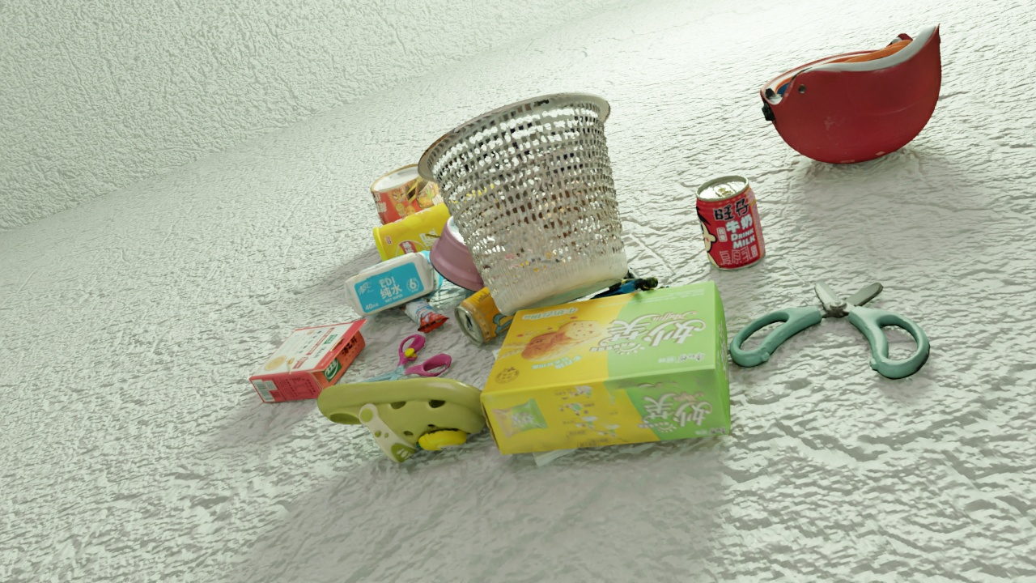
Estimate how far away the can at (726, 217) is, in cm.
85.5
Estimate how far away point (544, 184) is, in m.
1.24
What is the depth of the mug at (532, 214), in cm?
111.0
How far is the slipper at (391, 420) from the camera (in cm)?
75.1
